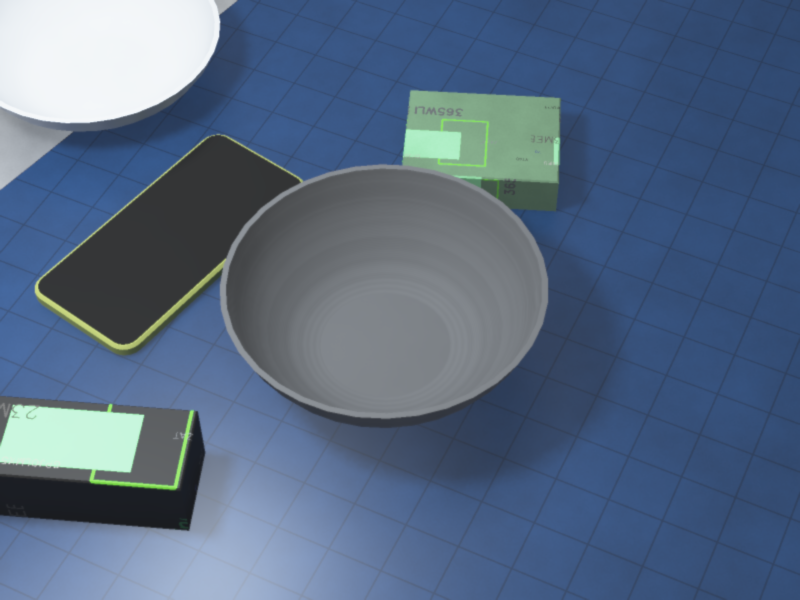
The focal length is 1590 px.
(1) In the actual world, the spot at (x=273, y=333) is how far from the box at (x=489, y=143)?
Solution: 6.9 inches
(2) camera to the spot at (x=200, y=422) distance pls
Solution: 32.1 inches
(3) Measure the spot at (x=280, y=186) to the phone at (x=162, y=245), straight line.
Solution: 3.0 inches
(4) how far apart the bowl at (x=101, y=58) and the spot at (x=218, y=146)
Solution: 4.4 inches
(5) Is the spot at (x=408, y=423) located more distant from the camera compared to the box at (x=489, y=143)?
Solution: no
(6) Is it the bowl at (x=101, y=58) or the spot at (x=479, y=385) that's closer to the camera?
Solution: the spot at (x=479, y=385)
(7) How far is it from the spot at (x=408, y=423) over to the spot at (x=479, y=385)?
Solution: 2.2 inches
(8) How far is the spot at (x=340, y=172) to the spot at (x=200, y=422)?
Solution: 6.0 inches
